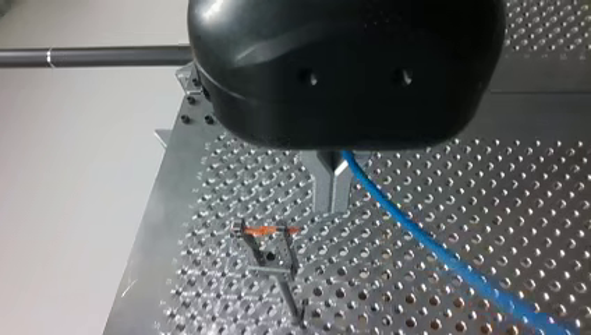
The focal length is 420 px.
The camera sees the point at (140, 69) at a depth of 63.2 cm.
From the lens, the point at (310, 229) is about 41.5 cm away.
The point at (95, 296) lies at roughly 43.1 cm from the camera.
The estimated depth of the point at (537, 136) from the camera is 44.1 cm.
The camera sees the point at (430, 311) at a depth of 36.1 cm.
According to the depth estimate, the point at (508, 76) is 48.7 cm from the camera.
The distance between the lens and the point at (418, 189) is 42.6 cm.
